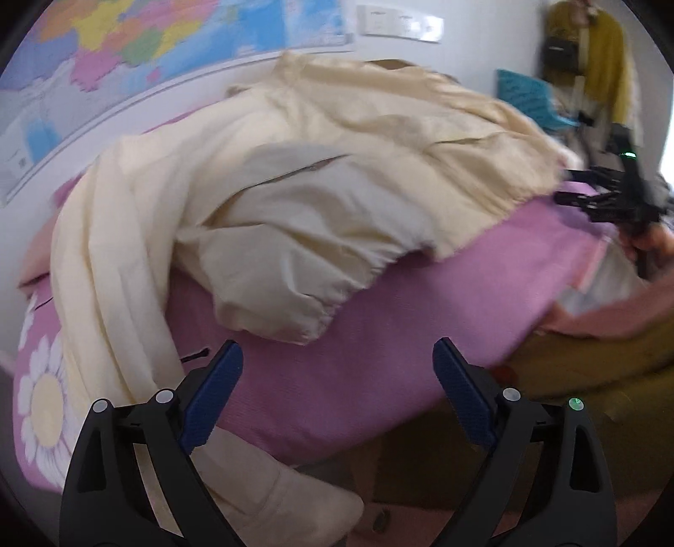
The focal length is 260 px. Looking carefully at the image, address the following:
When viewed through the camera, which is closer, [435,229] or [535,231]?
[435,229]

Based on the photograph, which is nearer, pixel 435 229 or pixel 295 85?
pixel 435 229

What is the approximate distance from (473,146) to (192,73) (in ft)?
1.67

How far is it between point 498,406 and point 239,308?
0.13 metres

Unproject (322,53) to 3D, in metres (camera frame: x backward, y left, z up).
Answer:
(-0.421, 0.031, 0.483)

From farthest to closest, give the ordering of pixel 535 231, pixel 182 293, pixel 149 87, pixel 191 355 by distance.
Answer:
pixel 149 87, pixel 535 231, pixel 182 293, pixel 191 355

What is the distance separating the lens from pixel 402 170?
23.6 centimetres

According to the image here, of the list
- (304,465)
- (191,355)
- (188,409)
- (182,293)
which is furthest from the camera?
(182,293)

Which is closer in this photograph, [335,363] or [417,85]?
[335,363]

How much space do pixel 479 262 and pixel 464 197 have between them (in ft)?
0.22

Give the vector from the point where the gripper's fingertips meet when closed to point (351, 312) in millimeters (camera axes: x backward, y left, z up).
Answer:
(-38, -10, 9)

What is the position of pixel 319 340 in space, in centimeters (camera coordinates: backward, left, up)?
(-15.7, 1.1, -4.2)

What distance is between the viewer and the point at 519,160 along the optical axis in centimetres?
22.8

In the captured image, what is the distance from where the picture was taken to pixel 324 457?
0.12 m

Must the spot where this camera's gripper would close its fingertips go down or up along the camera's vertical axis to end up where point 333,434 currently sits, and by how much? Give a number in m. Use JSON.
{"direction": "down", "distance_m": 0.053}

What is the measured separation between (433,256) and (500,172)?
133 millimetres

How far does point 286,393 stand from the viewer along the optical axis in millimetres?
136

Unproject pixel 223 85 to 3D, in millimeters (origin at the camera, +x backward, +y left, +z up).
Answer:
(-389, 229, 378)

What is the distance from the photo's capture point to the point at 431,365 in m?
0.14

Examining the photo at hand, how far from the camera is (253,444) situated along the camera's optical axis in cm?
11.7

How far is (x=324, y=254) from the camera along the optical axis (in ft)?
0.48

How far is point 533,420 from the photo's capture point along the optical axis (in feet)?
0.16

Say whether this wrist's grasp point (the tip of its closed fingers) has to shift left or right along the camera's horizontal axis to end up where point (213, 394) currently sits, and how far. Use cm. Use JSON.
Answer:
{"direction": "left", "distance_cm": 4.2}

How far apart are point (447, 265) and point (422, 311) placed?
4.8 centimetres

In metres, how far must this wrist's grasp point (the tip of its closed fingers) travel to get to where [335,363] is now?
0.03

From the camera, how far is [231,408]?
0.422 ft

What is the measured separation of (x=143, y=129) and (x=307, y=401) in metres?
0.57
